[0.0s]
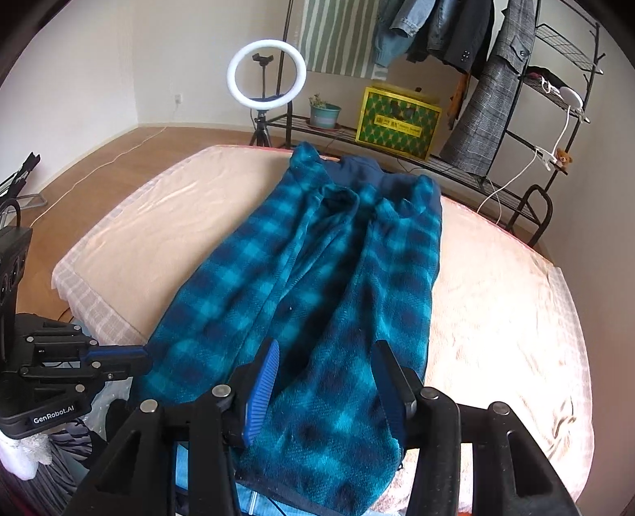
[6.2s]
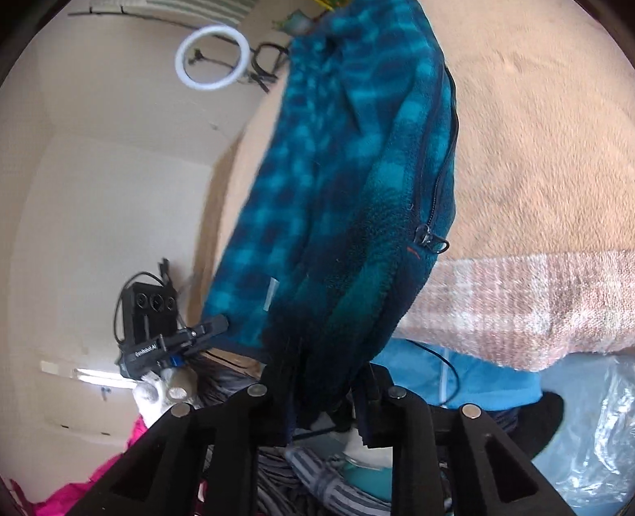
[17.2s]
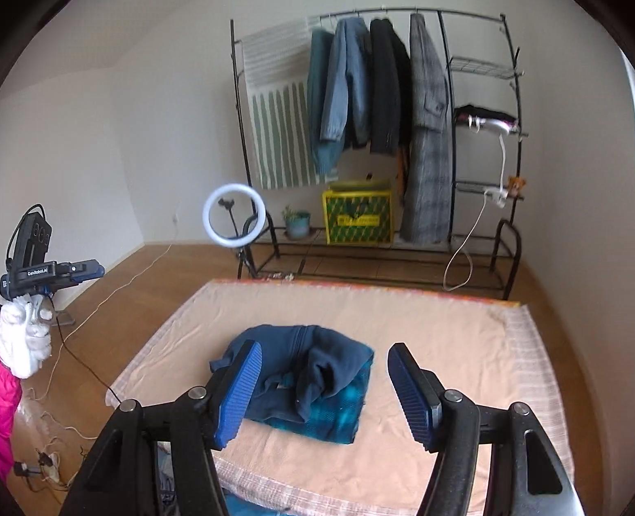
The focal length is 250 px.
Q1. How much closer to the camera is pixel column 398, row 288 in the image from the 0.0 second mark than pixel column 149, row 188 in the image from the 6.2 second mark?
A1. 1892 millimeters

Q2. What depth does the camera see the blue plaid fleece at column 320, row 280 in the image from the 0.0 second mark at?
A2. around 312 millimeters

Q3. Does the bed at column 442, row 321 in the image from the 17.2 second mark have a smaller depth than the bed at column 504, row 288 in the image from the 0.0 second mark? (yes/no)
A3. no

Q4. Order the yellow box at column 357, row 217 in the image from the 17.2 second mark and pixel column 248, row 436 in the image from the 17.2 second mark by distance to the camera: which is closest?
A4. pixel column 248, row 436 in the image from the 17.2 second mark

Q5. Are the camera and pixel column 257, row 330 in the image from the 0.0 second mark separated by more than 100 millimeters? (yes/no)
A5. yes

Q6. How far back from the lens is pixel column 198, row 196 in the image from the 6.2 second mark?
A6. around 2572 millimeters

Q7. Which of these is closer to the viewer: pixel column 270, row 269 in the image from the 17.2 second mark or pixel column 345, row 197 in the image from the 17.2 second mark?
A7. pixel column 345, row 197 in the image from the 17.2 second mark

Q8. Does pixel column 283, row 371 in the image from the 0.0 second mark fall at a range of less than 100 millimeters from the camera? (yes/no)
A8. no

